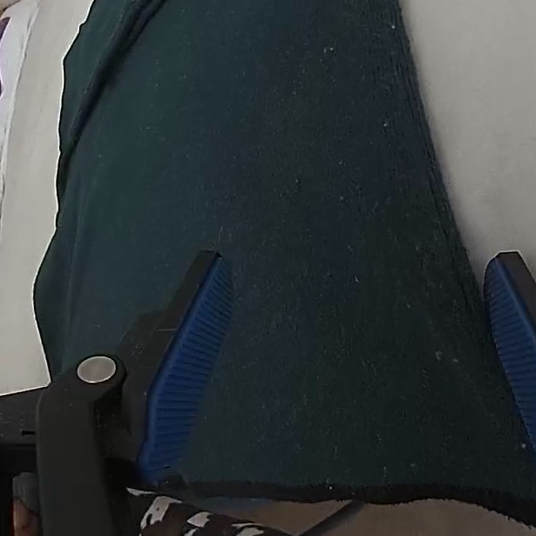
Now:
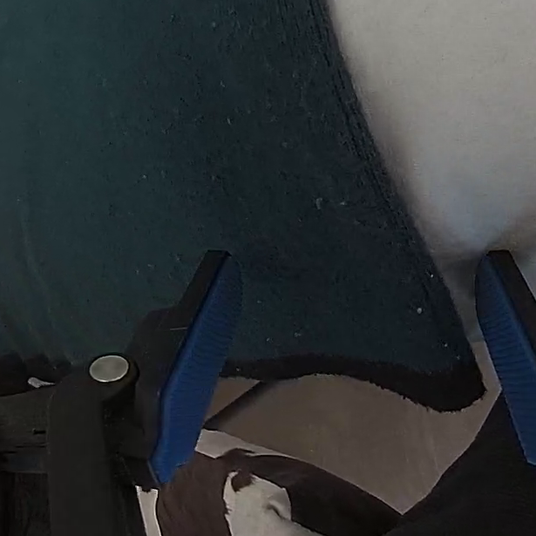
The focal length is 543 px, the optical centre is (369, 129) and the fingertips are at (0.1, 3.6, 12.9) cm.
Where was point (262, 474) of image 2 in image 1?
out of view
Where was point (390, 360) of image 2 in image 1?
[496, 489]
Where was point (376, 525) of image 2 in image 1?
out of view
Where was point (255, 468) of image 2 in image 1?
out of view
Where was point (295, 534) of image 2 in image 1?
out of view
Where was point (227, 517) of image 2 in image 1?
out of view
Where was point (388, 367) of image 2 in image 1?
[495, 494]
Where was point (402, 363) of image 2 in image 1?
[508, 492]
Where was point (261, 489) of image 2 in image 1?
out of view
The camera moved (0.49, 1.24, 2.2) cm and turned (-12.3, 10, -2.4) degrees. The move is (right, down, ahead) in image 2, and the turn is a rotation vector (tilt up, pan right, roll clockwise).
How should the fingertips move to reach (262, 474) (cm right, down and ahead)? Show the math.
Match in image 1: out of view, so can't triangulate
Depth by eye: about 23.5 cm
Right of the camera: about -5.5 cm
Down from the camera: about 17.8 cm
From the fingertips = (right, down, depth) - fingertips = (-5.5, 17.8, 23.5) - (0.1, 3.6, 12.9) = (-5.6, 14.2, 10.6) cm
Between the fingers? no
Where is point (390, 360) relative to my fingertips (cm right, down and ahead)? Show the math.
Match in image 1: (496, 489)
Lens distortion: too large to triangulate
Depth by eye: about 14.6 cm
Right of the camera: about 0.6 cm
Down from the camera: about 6.6 cm
From the fingertips = (right, down, depth) - fingertips = (0.6, 6.6, 14.6) - (0.1, 3.6, 12.9) = (0.5, 3.0, 1.7) cm
Between the fingers? no
